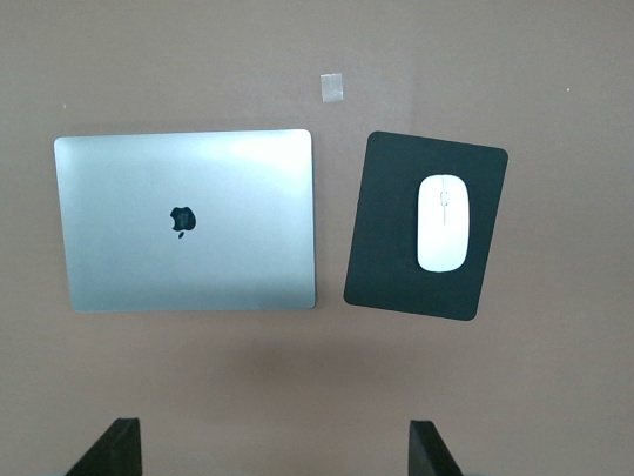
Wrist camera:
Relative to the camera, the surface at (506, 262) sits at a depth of 54.7 centimeters.
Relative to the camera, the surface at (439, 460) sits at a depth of 11.9 centimeters.
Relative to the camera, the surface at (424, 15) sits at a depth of 51.6 centimeters.
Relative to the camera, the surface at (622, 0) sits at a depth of 51.2 centimeters.
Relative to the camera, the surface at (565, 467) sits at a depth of 57.6 centimeters.
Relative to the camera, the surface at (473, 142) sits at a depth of 53.1 centimeters.
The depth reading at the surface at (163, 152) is 52.6 centimeters.
